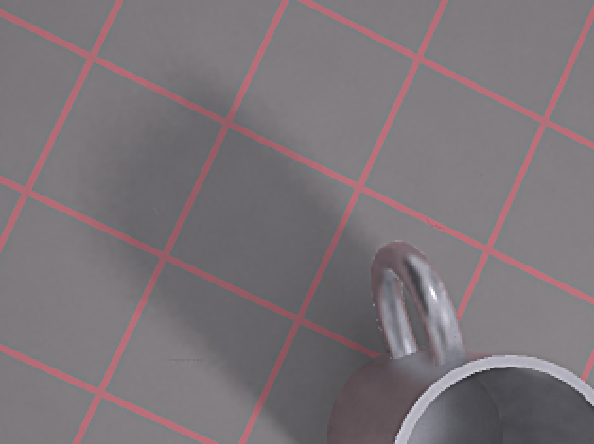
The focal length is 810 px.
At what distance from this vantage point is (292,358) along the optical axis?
282 millimetres

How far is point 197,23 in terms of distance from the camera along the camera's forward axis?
29.1cm

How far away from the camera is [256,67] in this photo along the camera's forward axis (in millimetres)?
293

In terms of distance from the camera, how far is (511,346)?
0.971ft

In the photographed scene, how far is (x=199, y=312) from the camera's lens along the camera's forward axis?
27.8cm

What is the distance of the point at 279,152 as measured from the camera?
29.0 centimetres

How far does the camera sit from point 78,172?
27.7 centimetres
